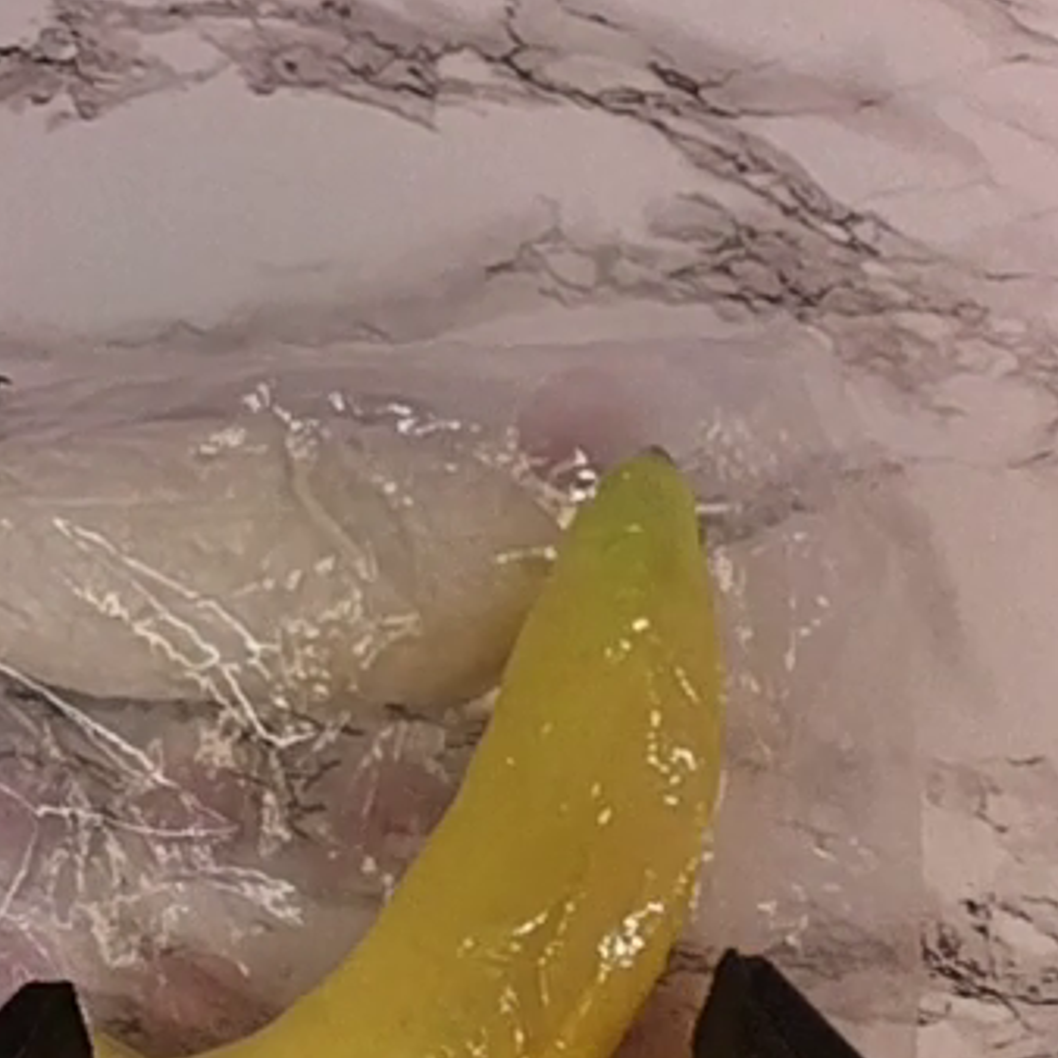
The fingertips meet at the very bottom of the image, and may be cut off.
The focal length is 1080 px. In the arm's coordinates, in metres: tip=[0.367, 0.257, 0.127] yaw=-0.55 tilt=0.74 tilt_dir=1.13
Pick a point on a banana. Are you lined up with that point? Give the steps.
Banana: at (508, 962)
Spot straight below the gripper: (424, 949)
Gap right in the image ≈ 0.012 m
Gap up in the image ≈ -0.002 m
Image right, in the arm's axes = (cos(yaw), sin(yaw)) = (cos(-0.55), sin(-0.55)) = (0.853, -0.523)
Image up, in the arm's axes = (-sin(yaw), cos(yaw)) = (0.523, 0.853)
Move = gap right × image right + gap up × image up = 0.012 × (0.853, -0.523) + (-0.002) × (0.523, 0.853) = (0.009, -0.008) m
New position = tip + move = (0.367, 0.257) + (0.009, -0.008) = (0.376, 0.249) m
Length of the move = √(0.009² + (-0.008)²) = 0.012 m
Lined up (within 0.02 m)? 0.012 < 0.02, so yes
